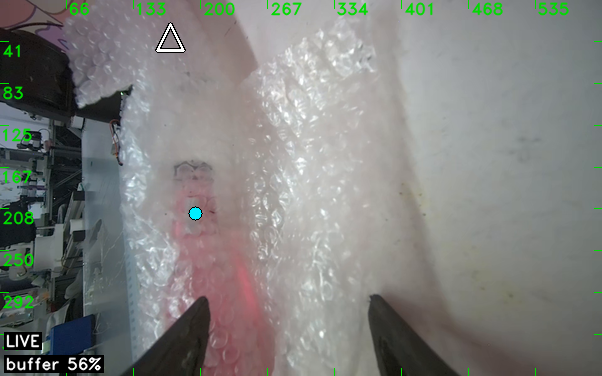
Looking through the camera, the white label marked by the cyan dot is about 13.4 centimeters away.
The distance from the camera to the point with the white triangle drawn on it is 15.1 centimeters.
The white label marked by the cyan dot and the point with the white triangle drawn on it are 11.9 centimeters apart.
